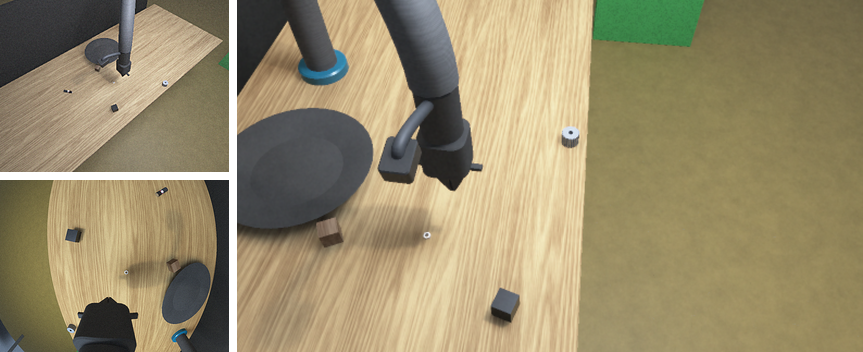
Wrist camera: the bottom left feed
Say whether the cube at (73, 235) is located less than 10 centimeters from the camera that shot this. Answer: no
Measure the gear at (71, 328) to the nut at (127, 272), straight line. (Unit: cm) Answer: ~28.4 centimeters
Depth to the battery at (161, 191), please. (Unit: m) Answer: ~0.204 meters
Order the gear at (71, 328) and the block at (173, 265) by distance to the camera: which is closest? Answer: the block
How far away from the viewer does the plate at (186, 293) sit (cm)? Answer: ~27.9 centimeters
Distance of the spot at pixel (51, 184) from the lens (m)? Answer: ~0.782 meters
